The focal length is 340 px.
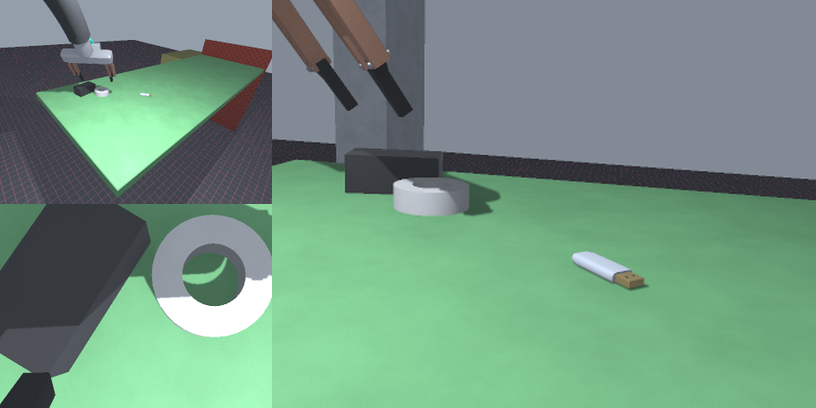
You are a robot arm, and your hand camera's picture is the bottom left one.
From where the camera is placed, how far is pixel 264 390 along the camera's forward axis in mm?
179

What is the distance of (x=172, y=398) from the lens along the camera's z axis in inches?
7.23

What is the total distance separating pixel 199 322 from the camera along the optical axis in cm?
16.7

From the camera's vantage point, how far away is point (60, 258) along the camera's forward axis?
0.527ft

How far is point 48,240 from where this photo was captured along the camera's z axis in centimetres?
16.2

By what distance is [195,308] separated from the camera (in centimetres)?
16.8

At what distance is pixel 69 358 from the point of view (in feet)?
0.57

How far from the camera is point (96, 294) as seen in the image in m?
0.16
